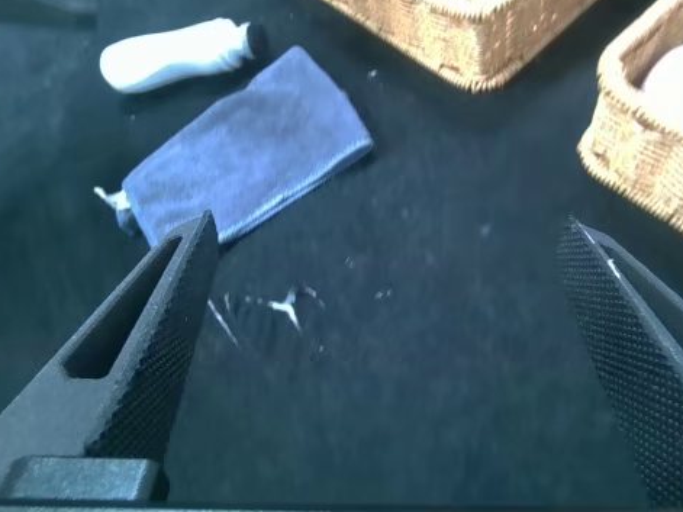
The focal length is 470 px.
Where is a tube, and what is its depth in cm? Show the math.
Location: (174, 55)
Edges: (102, 74), (264, 33)
Apparent span = sqrt((264 - 102)**2 + (74 - 33)**2) = 167 px
Physical span ~ 14.6 cm
Depth = focal length * physical span / apparent span = 470 * 14.6 / 167 = 41.1 cm
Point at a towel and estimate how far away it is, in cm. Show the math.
Location: (254, 155)
Edges: (143, 234), (342, 91)
Apparent span = sqrt((342 - 143)**2 + (234 - 91)**2) = 245 px
Physical span ~ 17.1 cm
Depth = focal length * physical span / apparent span = 470 * 17.1 / 245 = 32.8 cm
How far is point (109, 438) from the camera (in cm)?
7.1
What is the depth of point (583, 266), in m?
0.11
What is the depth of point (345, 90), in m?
0.36
